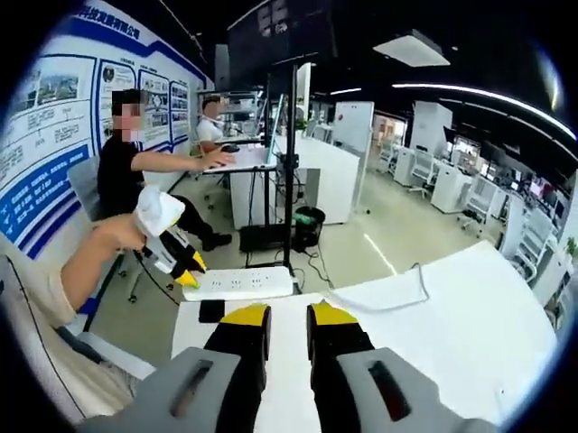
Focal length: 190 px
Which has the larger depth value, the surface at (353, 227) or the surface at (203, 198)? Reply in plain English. It's the surface at (203, 198).
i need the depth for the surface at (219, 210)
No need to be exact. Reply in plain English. It's about 2.2 meters away.
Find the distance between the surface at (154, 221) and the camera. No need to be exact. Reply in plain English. I'd say 0.2 meters.
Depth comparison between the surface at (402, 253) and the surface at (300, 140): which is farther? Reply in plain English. The surface at (300, 140), I'd say.
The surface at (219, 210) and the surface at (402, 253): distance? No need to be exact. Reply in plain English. They're about 2.1 meters apart.
